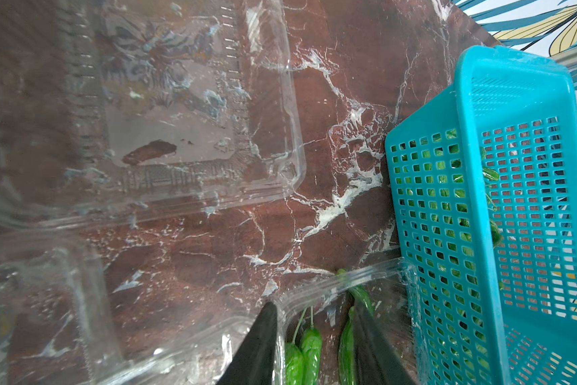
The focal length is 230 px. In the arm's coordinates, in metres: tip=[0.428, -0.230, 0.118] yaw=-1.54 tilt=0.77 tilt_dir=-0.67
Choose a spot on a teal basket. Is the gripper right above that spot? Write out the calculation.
Teal basket: at (507, 106)
Going straight down, the gripper lands at: (248, 262)
Error right in the image ≈ 0.313 m
Error up in the image ≈ 0.161 m
Image right, in the arm's axes = (cos(yaw), sin(yaw)) = (cos(-1.54), sin(-1.54)) = (0.031, -1.000)
Image up, in the arm's axes = (-sin(yaw), cos(yaw)) = (1.000, 0.031)
Move = error right · image right + error up · image up = 0.313 · (0.031, -1.000) + 0.161 · (1.000, 0.031) = (0.171, -0.308) m
Target = tip + move = (0.428, -0.230) + (0.171, -0.308) = (0.599, -0.538) m
Distance to move = √(0.171² + (-0.308)²) = 0.352 m
Lined up (within 0.02 m)? 0.352 ≥ 0.02, so no
